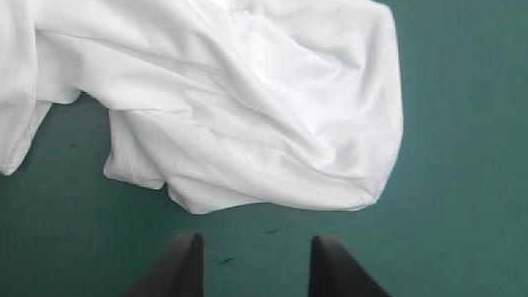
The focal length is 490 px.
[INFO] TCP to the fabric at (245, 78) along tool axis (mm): 181
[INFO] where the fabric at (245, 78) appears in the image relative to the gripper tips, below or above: above
